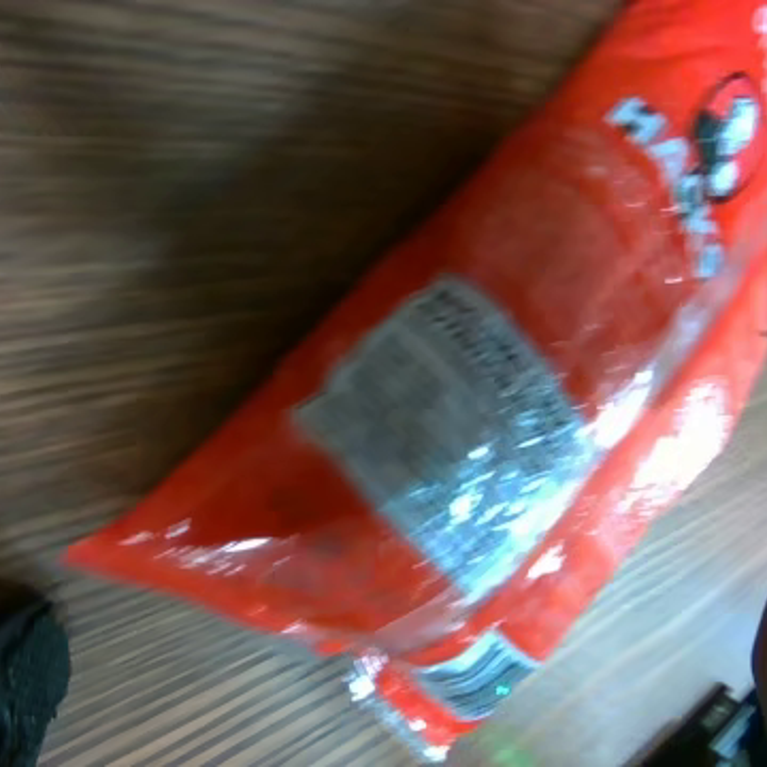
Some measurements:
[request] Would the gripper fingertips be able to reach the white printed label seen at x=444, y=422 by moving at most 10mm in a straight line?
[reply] Nope.
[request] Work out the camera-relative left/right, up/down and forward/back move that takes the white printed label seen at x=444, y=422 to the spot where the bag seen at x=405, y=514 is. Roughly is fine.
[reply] Left by 5mm, down by 12mm and forward by 1mm.
